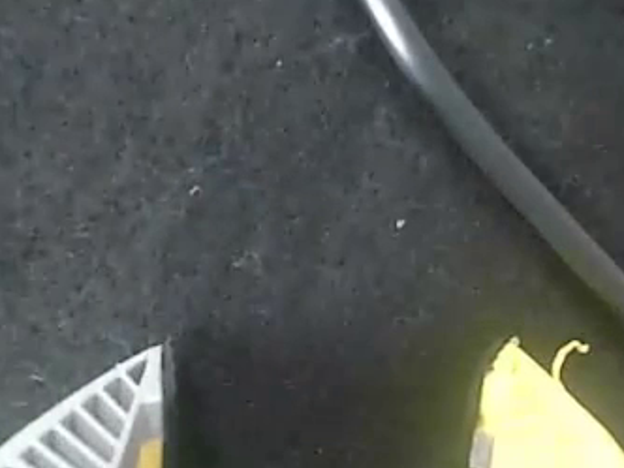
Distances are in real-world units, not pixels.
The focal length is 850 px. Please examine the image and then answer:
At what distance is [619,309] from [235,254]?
2.12 inches

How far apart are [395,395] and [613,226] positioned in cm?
3.8

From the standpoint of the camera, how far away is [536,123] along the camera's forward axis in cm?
12.1

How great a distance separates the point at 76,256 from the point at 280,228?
0.03m

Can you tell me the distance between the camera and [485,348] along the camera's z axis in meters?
0.12

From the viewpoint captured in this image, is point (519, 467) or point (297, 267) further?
point (297, 267)

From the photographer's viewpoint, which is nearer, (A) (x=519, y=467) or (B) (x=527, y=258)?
(A) (x=519, y=467)

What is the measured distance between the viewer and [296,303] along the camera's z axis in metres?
0.12

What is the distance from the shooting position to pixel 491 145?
121mm

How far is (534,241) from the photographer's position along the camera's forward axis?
12.2 centimetres

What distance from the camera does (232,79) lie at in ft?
0.40

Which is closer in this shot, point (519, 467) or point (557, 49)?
point (519, 467)

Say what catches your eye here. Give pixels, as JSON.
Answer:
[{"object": "black cord", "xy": [472, 136]}]

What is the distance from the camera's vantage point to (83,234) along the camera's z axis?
12.1cm

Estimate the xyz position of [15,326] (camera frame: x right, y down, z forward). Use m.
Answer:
(-0.043, 0.013, 0.122)

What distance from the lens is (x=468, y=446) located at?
0.12 m

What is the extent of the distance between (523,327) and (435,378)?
0.01m

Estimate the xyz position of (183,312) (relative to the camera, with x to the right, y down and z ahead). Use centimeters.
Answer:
(-1.9, 1.1, 12.2)
